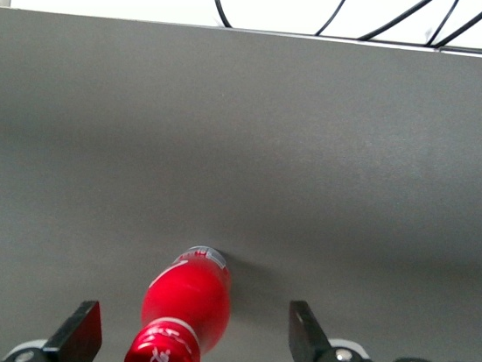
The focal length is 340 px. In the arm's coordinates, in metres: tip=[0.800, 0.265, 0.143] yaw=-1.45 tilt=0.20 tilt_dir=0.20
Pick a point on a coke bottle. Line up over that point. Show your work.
Coke bottle: at (182, 329)
Spot straight below the gripper: (191, 308)
Error right in the image ≈ -0.001 m
Error up in the image ≈ -0.004 m
Image right, in the arm's axes = (cos(yaw), sin(yaw)) = (cos(-1.45), sin(-1.45)) = (0.121, -0.993)
Image up, in the arm's axes = (-sin(yaw), cos(yaw)) = (0.993, 0.121)
Move = error right · image right + error up · image up = -0.001 · (0.121, -0.993) + (-0.004) · (0.993, 0.121) = (-0.004, 0.001) m
Goal = tip + move = (0.800, 0.265) + (-0.004, 0.001) = (0.796, 0.266) m
Length of the move = √((-0.004)² + 0.001²) = 0.004 m
Lined up to begin with (within 0.02 m)? 0.004 < 0.02, so yes
